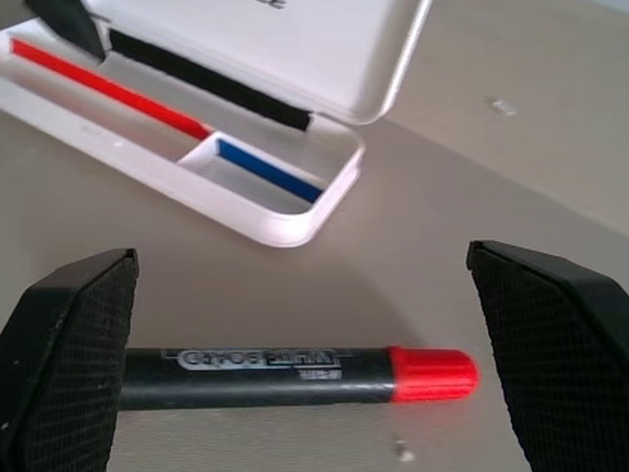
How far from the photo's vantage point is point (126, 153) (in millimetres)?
254

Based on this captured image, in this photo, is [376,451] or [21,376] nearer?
[21,376]

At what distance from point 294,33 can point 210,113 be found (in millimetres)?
60

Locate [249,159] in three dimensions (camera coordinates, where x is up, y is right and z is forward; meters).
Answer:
(0.036, -0.031, 0.277)

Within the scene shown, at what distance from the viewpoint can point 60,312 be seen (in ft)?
0.234

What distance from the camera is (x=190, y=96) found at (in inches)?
12.54

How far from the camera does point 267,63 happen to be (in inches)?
12.28

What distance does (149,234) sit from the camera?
0.793 ft

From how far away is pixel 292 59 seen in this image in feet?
1.000

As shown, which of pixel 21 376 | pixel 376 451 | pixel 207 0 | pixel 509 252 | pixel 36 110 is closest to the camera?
pixel 21 376

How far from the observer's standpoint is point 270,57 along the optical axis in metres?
0.310

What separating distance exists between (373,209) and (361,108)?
0.176 feet

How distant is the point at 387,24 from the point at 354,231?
9.7 cm

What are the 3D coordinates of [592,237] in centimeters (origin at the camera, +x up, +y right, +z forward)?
(0.0, 13.5, 30.1)

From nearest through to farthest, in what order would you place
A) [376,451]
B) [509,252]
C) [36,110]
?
[509,252]
[376,451]
[36,110]

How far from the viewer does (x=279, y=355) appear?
0.645 feet

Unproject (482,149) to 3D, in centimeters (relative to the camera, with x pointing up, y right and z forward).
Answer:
(5.0, 9.5, 34.4)

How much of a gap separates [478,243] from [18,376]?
77 millimetres

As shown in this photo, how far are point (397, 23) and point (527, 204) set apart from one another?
115mm

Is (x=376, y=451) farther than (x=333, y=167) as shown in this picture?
No

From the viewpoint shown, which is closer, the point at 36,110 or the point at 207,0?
the point at 36,110

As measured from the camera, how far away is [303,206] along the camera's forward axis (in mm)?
276
